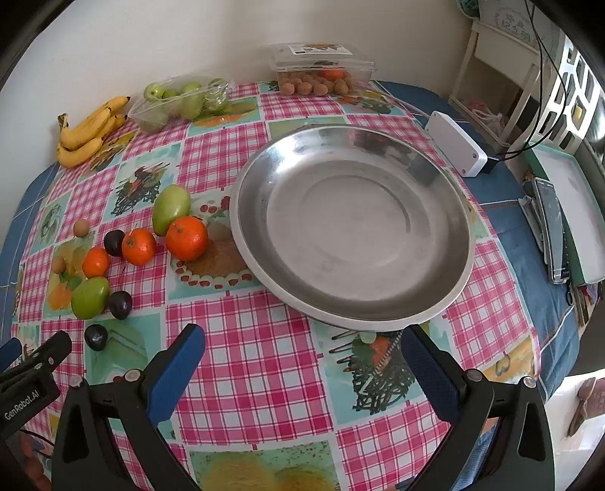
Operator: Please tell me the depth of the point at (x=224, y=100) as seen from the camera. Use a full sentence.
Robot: The z-distance from the camera to the point at (x=224, y=100) is 299 millimeters.
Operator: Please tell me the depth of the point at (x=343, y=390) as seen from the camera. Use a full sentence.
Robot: The z-distance from the camera to the point at (x=343, y=390) is 153 millimeters.
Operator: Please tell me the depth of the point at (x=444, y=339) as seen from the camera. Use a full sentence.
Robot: The z-distance from the camera to the point at (x=444, y=339) is 167 millimeters.
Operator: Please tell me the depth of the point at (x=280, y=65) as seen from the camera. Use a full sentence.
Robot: The z-distance from the camera to the point at (x=280, y=65) is 270 millimeters.
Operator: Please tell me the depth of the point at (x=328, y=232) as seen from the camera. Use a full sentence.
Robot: The z-distance from the camera to the point at (x=328, y=232) is 215 millimeters.
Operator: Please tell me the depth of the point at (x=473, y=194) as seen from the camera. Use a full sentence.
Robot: The z-distance from the camera to the point at (x=473, y=194) is 248 millimeters.
